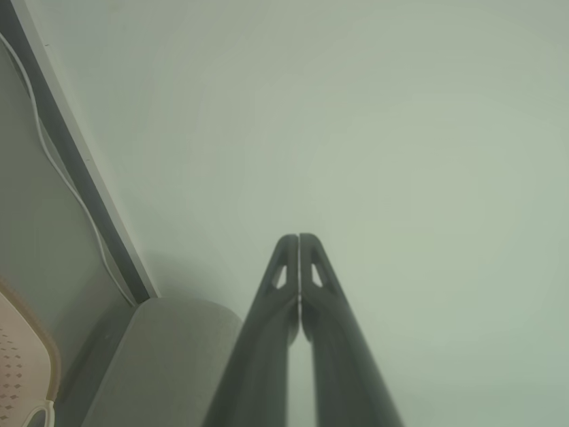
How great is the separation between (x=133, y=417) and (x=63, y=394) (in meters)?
0.189

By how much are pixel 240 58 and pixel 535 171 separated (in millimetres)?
609

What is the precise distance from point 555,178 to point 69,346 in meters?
1.058

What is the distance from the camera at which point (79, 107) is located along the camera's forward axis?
64.2cm

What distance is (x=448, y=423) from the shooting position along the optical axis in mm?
1177

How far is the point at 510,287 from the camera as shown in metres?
0.790

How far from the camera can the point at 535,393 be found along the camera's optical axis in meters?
1.023

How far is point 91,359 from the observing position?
68.7 centimetres

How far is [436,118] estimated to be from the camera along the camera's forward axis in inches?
23.35

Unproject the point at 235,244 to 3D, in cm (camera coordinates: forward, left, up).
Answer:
(79.4, 11.3, -7.5)

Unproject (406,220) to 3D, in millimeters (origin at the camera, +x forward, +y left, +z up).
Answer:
(718, -272, -17)

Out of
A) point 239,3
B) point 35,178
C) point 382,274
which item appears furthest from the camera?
point 382,274

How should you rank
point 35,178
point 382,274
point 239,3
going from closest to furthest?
point 239,3 → point 35,178 → point 382,274

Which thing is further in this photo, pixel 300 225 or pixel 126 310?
pixel 126 310

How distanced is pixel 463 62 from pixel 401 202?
0.285 metres

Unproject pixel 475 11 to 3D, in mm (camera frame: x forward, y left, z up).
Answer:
(497, -302, 320)

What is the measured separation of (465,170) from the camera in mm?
642

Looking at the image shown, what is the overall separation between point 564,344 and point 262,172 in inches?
39.50

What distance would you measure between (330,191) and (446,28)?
1.156ft

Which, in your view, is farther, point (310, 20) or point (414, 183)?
point (414, 183)

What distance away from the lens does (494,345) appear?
3.003ft

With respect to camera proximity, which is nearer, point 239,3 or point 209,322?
point 239,3

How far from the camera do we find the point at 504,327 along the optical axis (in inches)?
34.30
